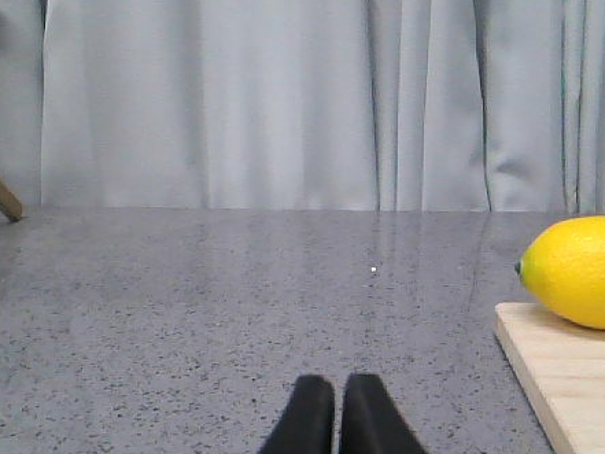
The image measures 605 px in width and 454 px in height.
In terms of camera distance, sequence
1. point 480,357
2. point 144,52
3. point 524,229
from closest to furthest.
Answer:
point 480,357 → point 524,229 → point 144,52

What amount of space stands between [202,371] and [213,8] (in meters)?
0.472

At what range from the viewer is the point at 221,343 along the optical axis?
1.388ft

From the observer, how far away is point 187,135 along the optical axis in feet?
2.460

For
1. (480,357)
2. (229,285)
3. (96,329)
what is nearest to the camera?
(480,357)

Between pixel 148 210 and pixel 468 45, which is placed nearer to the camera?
pixel 468 45

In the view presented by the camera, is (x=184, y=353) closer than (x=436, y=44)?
Yes

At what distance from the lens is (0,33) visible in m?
0.719

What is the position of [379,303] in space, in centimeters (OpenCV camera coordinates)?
(5.5, 5.5, 48.2)

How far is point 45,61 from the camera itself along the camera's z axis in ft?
2.372

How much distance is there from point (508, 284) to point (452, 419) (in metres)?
0.212

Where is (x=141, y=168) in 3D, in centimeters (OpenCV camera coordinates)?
(-17.5, -6.5, 75.4)

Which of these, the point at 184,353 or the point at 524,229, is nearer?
the point at 184,353

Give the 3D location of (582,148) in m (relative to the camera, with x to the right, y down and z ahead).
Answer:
(0.300, -0.084, 0.713)

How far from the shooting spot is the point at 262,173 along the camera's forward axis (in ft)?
2.504

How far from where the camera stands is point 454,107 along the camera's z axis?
712mm

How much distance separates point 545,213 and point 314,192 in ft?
0.834

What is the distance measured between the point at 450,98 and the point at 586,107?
0.142 metres

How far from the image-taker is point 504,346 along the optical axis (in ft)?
1.302

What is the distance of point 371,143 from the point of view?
0.739 metres

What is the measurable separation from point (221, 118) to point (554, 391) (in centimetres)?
52.4

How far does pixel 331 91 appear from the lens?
720mm

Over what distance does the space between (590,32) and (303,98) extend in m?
0.300
